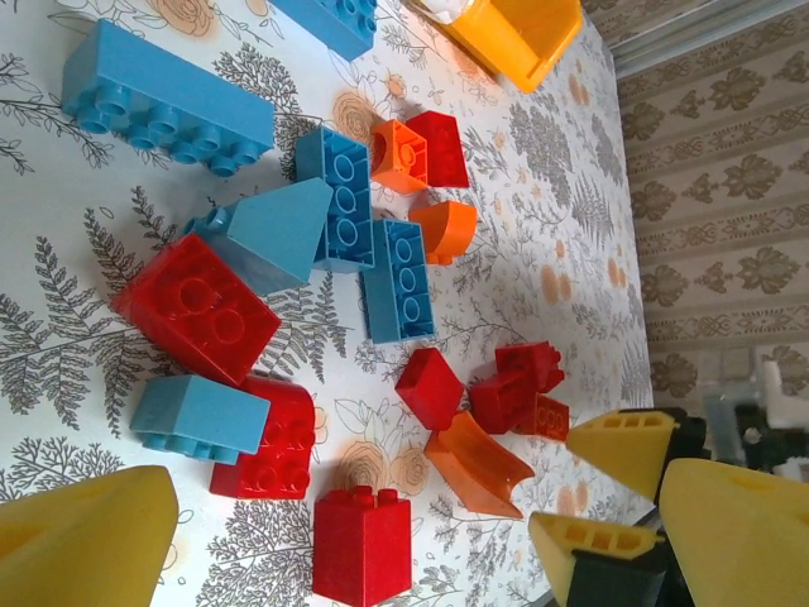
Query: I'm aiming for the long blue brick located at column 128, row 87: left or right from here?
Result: left
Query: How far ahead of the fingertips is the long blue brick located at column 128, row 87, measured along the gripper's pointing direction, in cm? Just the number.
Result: 9.6
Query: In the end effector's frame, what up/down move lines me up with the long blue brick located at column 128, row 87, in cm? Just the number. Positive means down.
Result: -6.6
